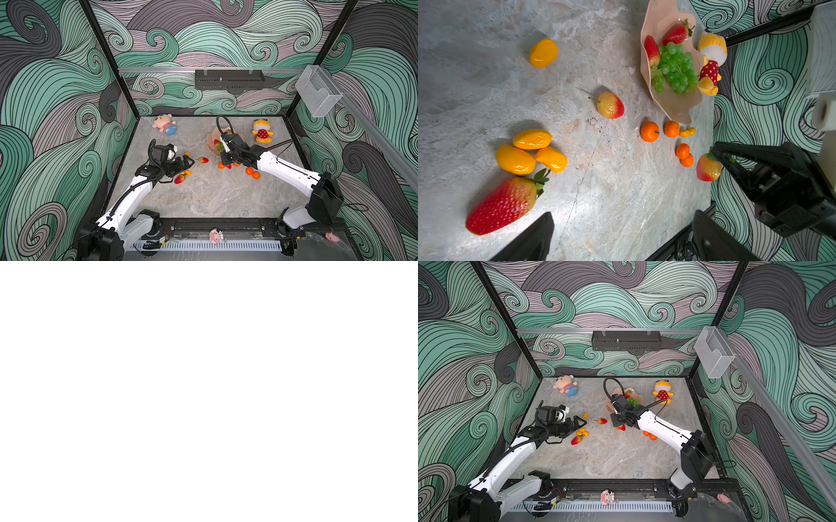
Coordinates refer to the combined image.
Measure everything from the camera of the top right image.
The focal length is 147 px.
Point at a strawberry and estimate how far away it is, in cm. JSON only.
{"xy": [708, 167], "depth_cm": 22.6}
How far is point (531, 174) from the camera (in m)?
0.18
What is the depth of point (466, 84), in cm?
14.3
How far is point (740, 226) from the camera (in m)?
0.65
